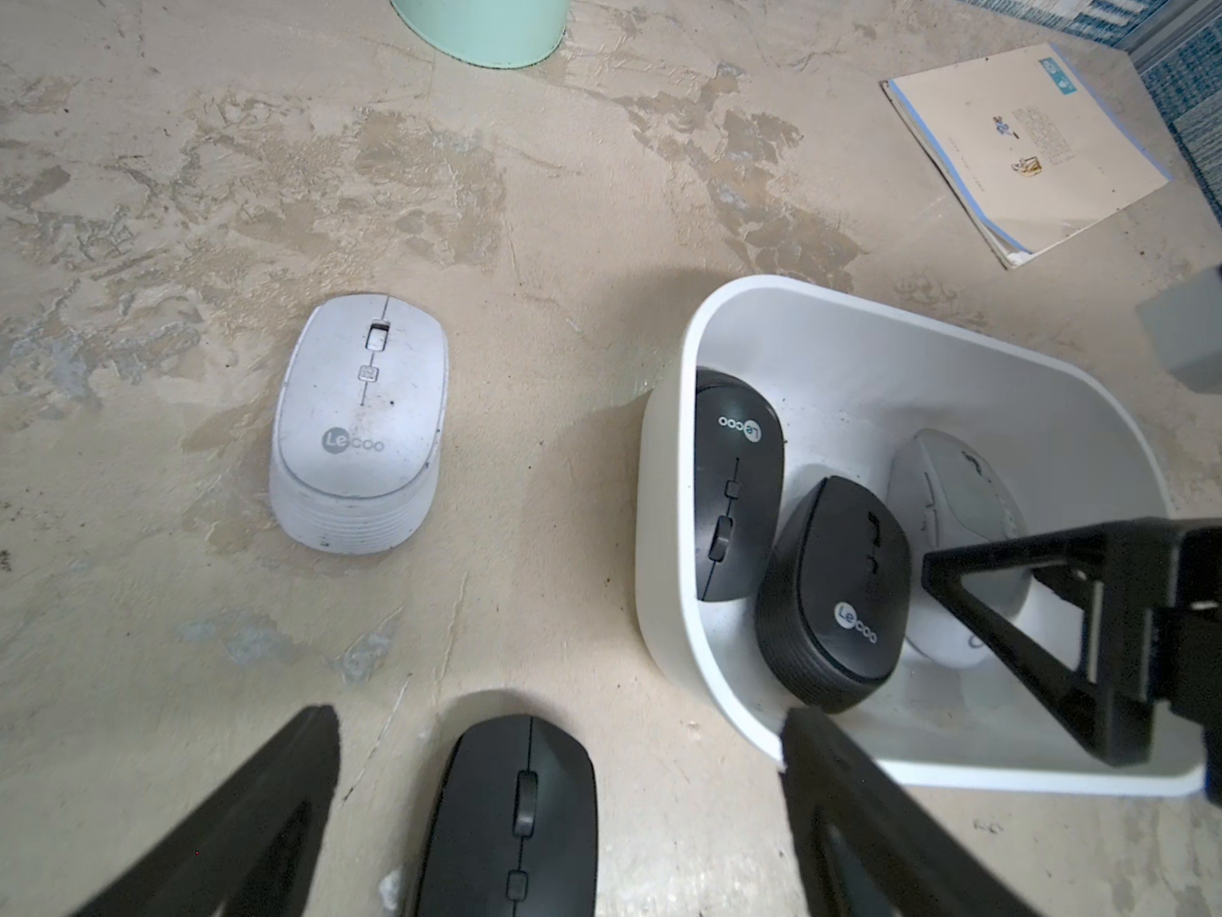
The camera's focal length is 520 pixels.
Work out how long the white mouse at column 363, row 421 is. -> My estimate is 9.6 centimeters.
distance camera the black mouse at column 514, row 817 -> It's 16.3 centimeters away.
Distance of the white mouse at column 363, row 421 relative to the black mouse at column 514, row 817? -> ~12.9 centimeters
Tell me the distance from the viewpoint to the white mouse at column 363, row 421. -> Maybe 18.0 centimeters.
